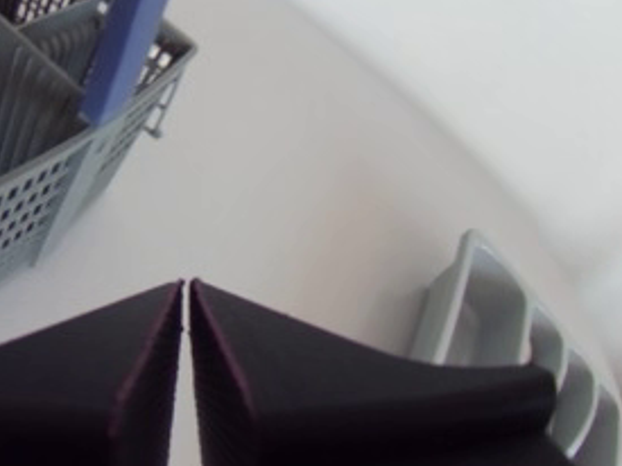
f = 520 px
Of point (123, 3) and the pale organizer near (519, 340), the one nearer the lens is point (123, 3).
The estimated depth of point (286, 125) from the camera is 44.5cm.
Point (311, 46) has a depth from the camera of 56.3cm.
